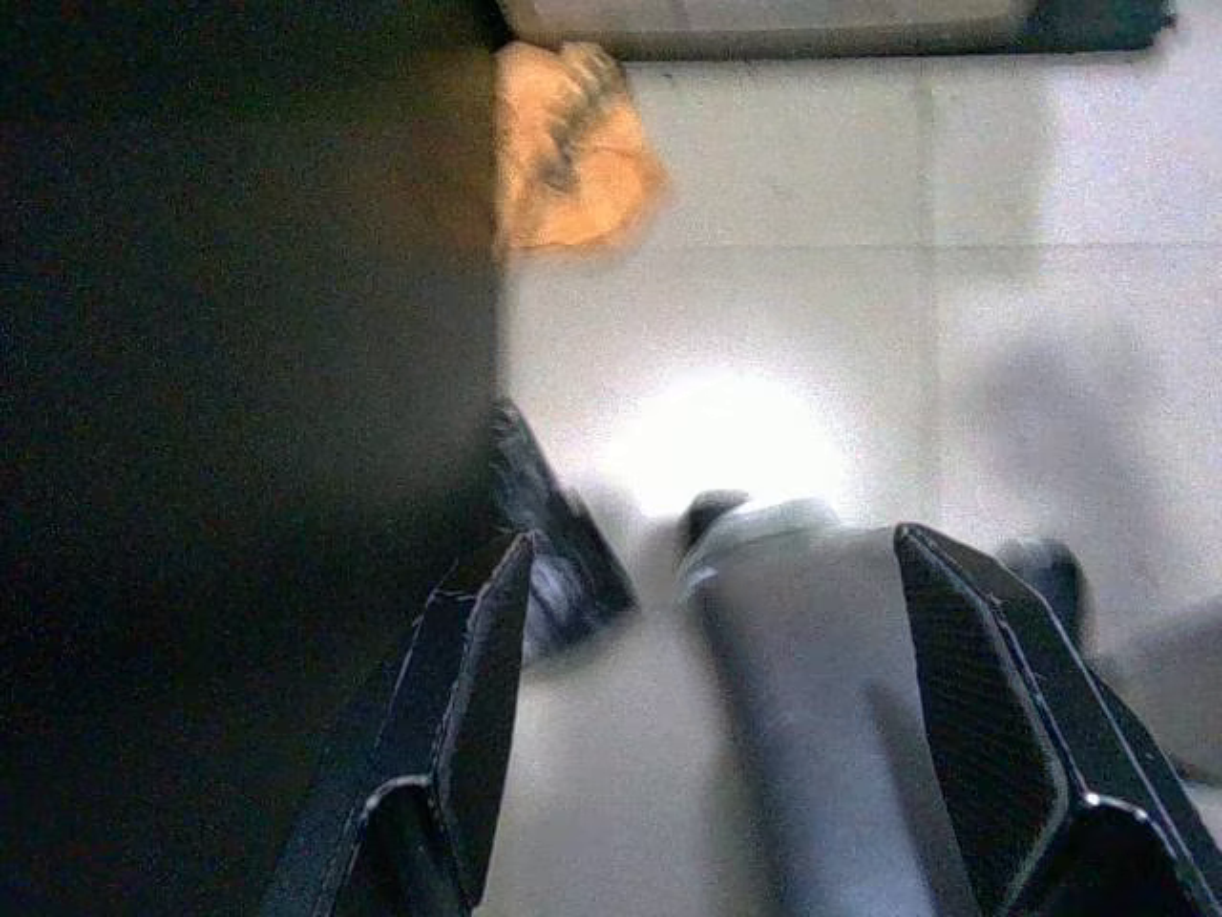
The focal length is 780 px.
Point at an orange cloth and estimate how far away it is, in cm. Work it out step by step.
Location: (583, 176)
Opposite edges: (581, 44), (581, 245)
Size in pixels = 245 - 44 = 201 px
True size ~ 15.1 cm
Distance = focal length * true size / size in pixels = 780 * 15.1 / 201 = 58.6 cm
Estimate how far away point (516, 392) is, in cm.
62.7
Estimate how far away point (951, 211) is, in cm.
61.8
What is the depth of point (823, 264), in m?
0.62
